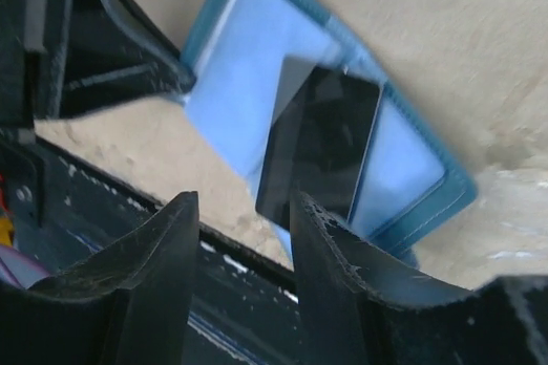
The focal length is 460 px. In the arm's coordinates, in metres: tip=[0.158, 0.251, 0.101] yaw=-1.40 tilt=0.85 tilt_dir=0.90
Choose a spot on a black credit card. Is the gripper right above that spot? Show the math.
Black credit card: pixel (327, 101)
Going straight down, the gripper lands at: (342, 155)
Error right in the picture ≈ -0.009 m
Error up in the picture ≈ 0.024 m
Picture right, in the arm's axes = (cos(yaw), sin(yaw)) = (cos(-1.40), sin(-1.40)) = (0.170, -0.985)
Picture up, in the arm's axes = (-sin(yaw), cos(yaw)) = (0.985, 0.170)
Move = error right · picture right + error up · picture up = -0.009 · (0.170, -0.985) + 0.024 · (0.985, 0.170) = (0.022, 0.013) m
New position = tip + move = (0.158, 0.251) + (0.022, 0.013) = (0.180, 0.264) m
Length of the move = √(0.022² + 0.013²) = 0.026 m
Lined up (within 0.02 m)? 0.026 ≥ 0.02, so no
